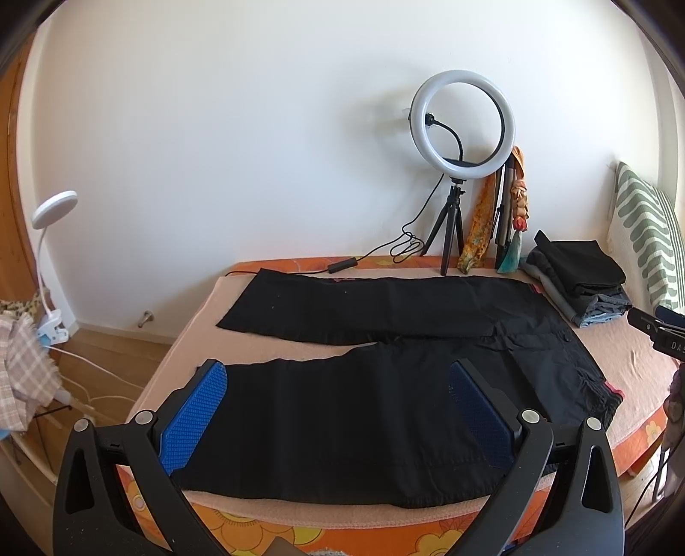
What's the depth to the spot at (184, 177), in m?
0.541 meters

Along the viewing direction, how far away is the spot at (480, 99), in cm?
40.0 centimeters

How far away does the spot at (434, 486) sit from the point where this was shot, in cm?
18.1 centimeters

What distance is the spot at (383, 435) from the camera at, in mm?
237 millimeters

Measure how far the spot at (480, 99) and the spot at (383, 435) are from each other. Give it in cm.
63.1 centimeters

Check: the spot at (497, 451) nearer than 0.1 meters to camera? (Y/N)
Y

